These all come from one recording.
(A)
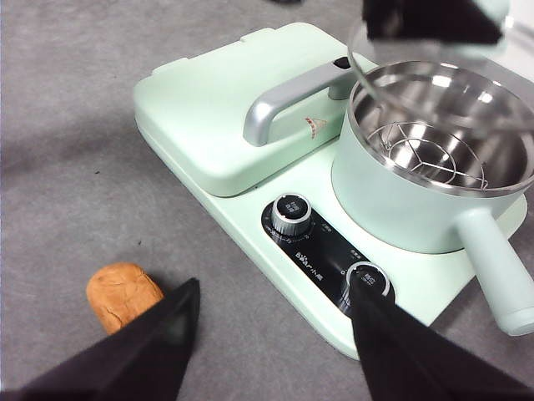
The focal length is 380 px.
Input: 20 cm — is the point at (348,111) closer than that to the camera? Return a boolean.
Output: false
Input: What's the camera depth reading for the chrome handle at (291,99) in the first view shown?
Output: about 33.2 cm
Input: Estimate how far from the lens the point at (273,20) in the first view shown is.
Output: about 67.9 cm
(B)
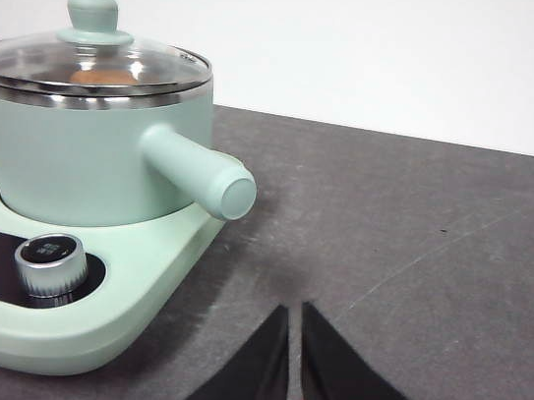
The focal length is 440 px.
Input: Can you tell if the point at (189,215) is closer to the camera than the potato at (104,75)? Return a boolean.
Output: false
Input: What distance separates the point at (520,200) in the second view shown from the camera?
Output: about 52.5 cm
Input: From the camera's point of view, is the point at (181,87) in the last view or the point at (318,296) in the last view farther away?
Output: the point at (318,296) in the last view
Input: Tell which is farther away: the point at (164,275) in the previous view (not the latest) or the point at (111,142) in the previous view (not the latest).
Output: the point at (111,142) in the previous view (not the latest)
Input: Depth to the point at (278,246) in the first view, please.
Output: about 31.8 cm
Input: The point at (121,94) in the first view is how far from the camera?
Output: about 51.9 cm
